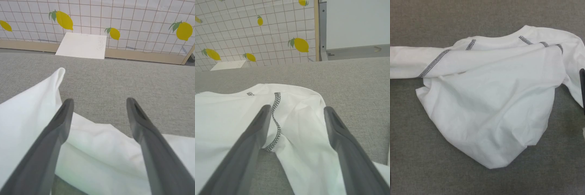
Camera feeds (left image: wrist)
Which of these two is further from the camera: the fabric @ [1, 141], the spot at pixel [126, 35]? The spot at pixel [126, 35].
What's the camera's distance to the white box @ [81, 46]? 0.630 meters.
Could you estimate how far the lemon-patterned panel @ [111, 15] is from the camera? 0.604 meters.
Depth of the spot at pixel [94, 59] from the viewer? 0.249 meters.
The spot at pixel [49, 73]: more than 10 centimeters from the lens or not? Yes.
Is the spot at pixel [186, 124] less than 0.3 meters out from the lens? Yes.
